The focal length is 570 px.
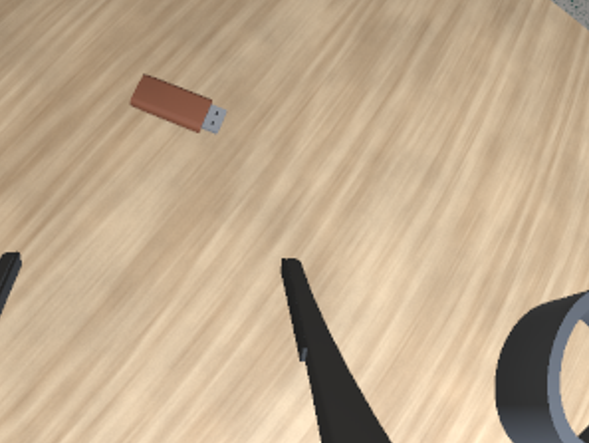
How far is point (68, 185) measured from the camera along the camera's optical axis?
10.61 inches

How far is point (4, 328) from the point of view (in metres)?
0.245

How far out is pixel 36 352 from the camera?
246 mm

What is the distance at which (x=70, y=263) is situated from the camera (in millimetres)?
260

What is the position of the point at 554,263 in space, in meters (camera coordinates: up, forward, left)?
(-0.029, 0.318, -0.156)

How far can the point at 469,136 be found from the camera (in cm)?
32.8

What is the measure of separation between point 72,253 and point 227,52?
0.141 m

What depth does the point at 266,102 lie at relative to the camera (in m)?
0.305

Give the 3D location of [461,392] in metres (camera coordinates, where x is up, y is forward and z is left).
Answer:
(-0.092, 0.286, -0.090)

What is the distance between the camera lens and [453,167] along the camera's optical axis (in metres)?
0.319

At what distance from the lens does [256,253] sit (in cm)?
28.2

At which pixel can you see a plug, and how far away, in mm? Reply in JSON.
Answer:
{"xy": [177, 106], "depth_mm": 284}
